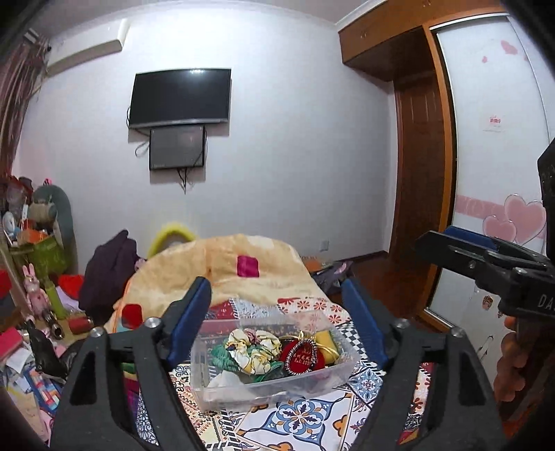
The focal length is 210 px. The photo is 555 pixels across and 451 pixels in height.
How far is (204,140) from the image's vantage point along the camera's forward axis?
1327mm

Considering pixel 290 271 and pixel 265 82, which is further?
pixel 265 82

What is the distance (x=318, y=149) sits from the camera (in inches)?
67.69

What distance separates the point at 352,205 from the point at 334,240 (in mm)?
386

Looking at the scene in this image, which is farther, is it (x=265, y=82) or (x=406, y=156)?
(x=406, y=156)

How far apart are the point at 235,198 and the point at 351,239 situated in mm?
1231

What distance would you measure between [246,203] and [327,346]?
1381 millimetres

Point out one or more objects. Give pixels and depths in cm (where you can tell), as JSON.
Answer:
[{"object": "yellow-and-white floral scrunchie", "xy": [253, 349], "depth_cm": 28.4}, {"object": "clear plastic bin", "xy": [278, 389]}, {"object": "red pouch", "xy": [305, 357], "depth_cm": 29.6}, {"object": "heaped cream blanket", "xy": [243, 257], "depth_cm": 81.0}, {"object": "patterned quilt", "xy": [295, 420]}]

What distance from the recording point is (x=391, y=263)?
213.7cm

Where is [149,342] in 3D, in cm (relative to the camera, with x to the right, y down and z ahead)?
(-5.4, 5.0, 6.7)

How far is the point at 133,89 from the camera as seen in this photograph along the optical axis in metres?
1.018

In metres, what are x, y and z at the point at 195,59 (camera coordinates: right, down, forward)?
(-0.628, -1.259, 1.185)

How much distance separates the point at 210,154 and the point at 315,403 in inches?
59.90

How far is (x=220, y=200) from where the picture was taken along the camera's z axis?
5.035 feet

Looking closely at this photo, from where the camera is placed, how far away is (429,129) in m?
1.513

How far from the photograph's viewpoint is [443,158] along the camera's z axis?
1442 mm

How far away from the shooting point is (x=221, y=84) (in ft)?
4.086

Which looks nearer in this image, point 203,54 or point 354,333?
point 354,333
